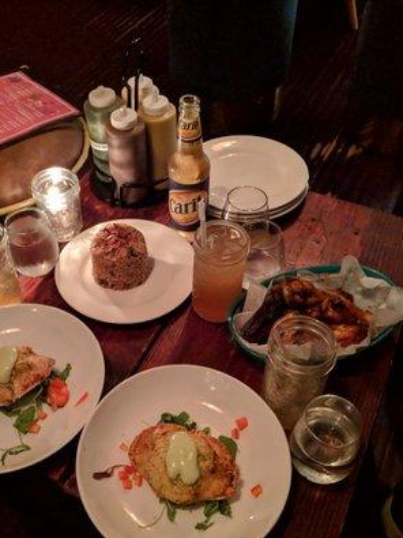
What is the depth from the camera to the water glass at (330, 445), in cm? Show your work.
Edge pixels: (326, 394), (326, 485)
Real size across the line of sight ~ 15.6 cm
Apparent size = 485 - 394 = 91 px
Focal length ~ 600 px
Distance from the camera = focal length * real size / apparent size = 600 * 15.6 / 91 = 102.9 cm
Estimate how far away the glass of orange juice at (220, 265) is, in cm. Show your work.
Edge pixels: (225, 221), (209, 321)
Real size across the line of sight ~ 20.6 cm
Apparent size = sqrt((225 - 209)**2 + (321 - 221)**2) = 101 px
Distance from the camera = focal length * real size / apparent size = 600 * 20.6 / 101 = 122.4 cm
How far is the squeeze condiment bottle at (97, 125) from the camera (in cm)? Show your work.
Edge pixels: (110, 88), (96, 178)
Real size across the line of sight ~ 22.7 cm
Apparent size = sqrt((110 - 96)**2 + (178 - 88)**2) = 91 px
Distance from the camera = focal length * real size / apparent size = 600 * 22.7 / 91 = 149.7 cm
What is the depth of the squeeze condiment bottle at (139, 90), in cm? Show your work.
Edge pixels: (123, 101), (151, 79)
Real size across the line of sight ~ 8.8 cm
Apparent size = sqrt((151 - 123)**2 + (101 - 79)**2) = 36 px
Distance from the camera = focal length * real size / apparent size = 600 * 8.8 / 36 = 146.7 cm
